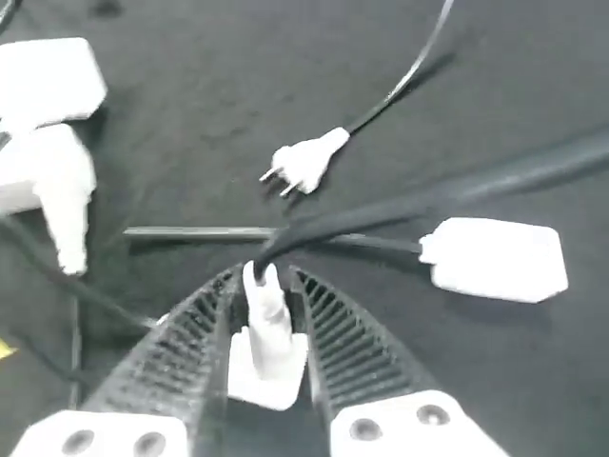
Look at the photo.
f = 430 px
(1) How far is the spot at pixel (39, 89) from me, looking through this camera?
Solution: roughly 185 mm
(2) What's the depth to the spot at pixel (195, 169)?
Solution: roughly 209 mm
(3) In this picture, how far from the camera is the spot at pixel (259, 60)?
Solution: roughly 246 mm
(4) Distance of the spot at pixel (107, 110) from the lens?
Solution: roughly 221 mm
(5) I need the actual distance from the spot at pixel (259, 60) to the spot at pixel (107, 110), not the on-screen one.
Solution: roughly 87 mm
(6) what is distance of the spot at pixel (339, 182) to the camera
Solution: roughly 213 mm
